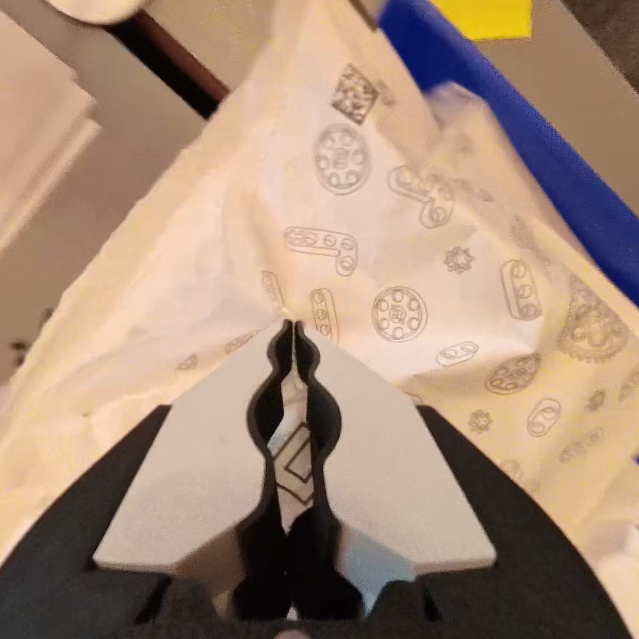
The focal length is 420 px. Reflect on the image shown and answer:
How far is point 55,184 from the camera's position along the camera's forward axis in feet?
0.737

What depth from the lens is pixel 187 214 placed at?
17.3 centimetres

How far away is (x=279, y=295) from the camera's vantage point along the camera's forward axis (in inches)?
6.72

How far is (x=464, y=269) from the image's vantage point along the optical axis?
0.146m

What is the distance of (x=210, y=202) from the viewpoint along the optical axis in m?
0.168

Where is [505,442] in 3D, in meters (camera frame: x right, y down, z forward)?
(0.063, 0.044, 0.142)

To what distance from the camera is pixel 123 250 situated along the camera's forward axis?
7.18 inches

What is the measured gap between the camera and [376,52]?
150 mm

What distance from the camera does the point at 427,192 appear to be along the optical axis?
149mm

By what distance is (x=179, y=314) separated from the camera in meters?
0.165

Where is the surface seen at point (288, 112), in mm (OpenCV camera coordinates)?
(-11, -69, 152)

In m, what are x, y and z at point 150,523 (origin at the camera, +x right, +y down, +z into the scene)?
(-0.028, 0.035, 0.064)
